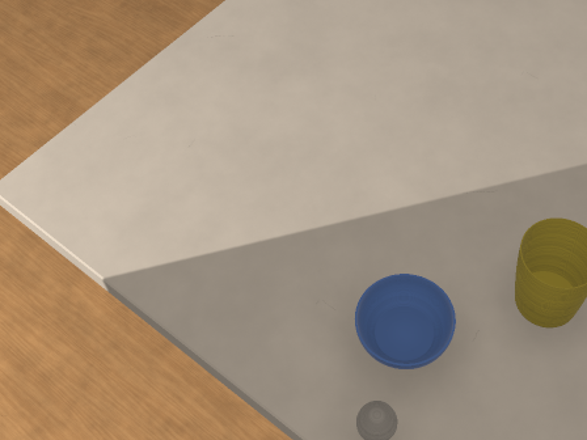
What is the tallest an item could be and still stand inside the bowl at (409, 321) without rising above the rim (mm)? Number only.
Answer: 31
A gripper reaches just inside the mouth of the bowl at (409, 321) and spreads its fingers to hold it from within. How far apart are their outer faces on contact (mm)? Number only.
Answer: 90
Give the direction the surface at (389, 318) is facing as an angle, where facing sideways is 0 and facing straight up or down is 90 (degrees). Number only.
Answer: 89
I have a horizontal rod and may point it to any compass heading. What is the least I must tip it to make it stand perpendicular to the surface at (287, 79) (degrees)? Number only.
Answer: 90
